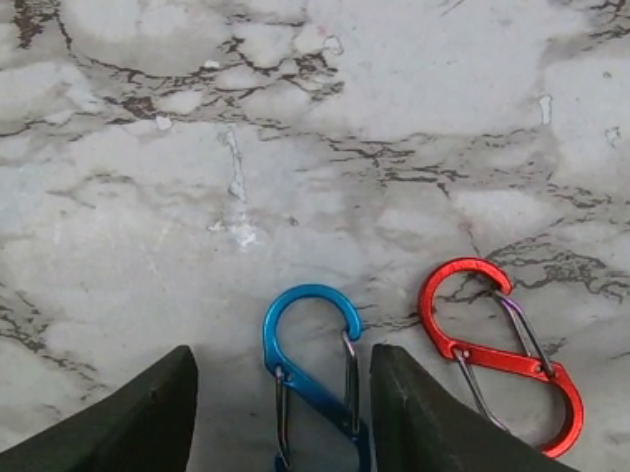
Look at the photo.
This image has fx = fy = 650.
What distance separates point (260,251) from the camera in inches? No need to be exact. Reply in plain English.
6 inches or so.
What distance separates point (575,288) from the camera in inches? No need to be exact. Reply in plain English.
6 inches or so.
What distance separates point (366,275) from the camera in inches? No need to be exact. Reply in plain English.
6 inches or so.
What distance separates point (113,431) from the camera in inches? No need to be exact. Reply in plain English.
4 inches or so.
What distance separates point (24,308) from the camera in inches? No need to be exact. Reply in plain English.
6 inches or so.
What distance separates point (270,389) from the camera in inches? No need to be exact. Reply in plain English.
6 inches or so.
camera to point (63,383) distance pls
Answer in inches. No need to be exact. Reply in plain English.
6 inches.
